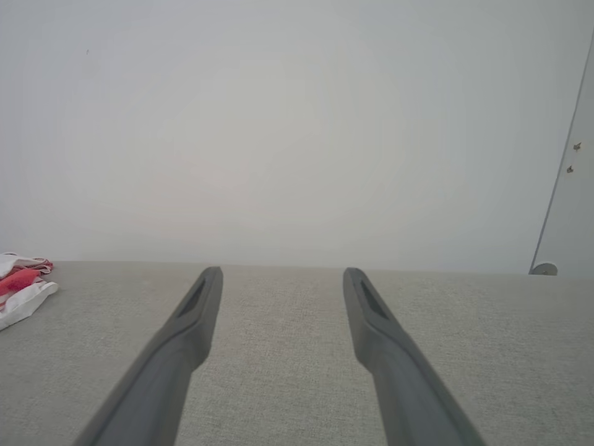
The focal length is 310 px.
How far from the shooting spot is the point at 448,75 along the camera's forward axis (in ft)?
1.54

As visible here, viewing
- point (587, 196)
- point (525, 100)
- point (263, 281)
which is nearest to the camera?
point (263, 281)

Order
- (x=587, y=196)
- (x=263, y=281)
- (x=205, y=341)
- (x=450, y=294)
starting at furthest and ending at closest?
(x=587, y=196), (x=263, y=281), (x=450, y=294), (x=205, y=341)

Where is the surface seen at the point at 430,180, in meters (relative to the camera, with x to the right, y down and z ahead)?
(0.223, -0.070, 0.525)

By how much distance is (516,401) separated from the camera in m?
0.21

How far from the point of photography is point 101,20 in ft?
1.72

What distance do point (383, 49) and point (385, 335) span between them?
0.50m

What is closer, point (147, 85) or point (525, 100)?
point (525, 100)

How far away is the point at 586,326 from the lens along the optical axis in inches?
11.23

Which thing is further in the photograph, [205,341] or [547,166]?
[547,166]

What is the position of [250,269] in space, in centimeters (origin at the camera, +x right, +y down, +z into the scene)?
(-6.9, 6.9, 44.7)

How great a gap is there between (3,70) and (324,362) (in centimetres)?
82.5

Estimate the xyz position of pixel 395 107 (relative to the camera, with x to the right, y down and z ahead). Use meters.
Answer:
(0.152, -0.180, 0.497)

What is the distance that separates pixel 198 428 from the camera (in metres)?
0.21

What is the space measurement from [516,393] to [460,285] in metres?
0.16

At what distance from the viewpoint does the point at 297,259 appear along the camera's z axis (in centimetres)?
62.0

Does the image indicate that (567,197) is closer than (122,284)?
No

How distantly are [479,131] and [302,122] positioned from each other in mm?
273

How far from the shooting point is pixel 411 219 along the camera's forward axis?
55.3 centimetres

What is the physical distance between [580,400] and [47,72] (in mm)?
884

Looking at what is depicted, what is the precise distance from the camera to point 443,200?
0.53m

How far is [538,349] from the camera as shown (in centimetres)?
26.0

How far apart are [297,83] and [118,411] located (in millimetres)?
525
